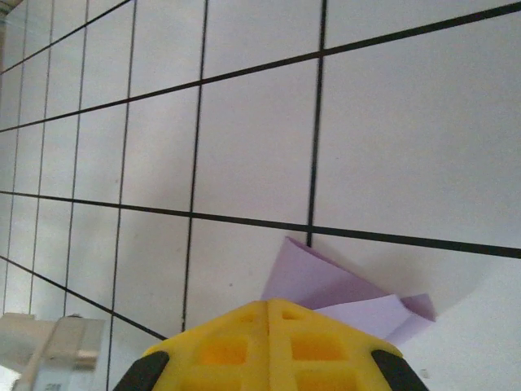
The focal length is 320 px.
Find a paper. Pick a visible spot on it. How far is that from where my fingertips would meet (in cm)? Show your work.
Where the fingertips would meet: pixel (267, 317), depth: about 9.3 cm
Paper: pixel (306, 278), depth: about 18.1 cm
Ahead = object depth - fingertip depth = 18.1 - 9.3 = 8.8 cm
Right of the fingertips: about 2.4 cm
Down from the fingertips: about 1.1 cm
Total distance = sqrt(ahead^2 + right^2 + down^2) = sqrt(8.8^2 + 2.4^2 + 1.1^2) = 9.2 cm
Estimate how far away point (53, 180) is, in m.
0.395
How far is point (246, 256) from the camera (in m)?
0.208
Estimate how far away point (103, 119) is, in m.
0.327
